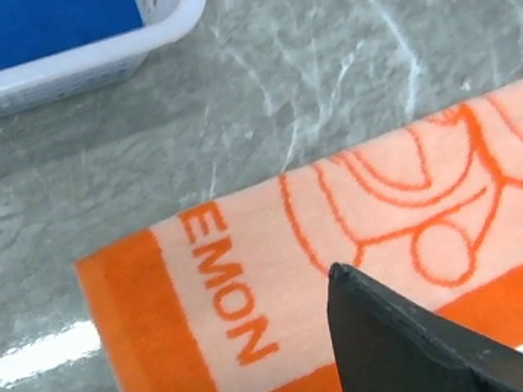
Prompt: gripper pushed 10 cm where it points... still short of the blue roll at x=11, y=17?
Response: Yep

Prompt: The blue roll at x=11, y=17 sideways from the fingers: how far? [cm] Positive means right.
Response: -10.2

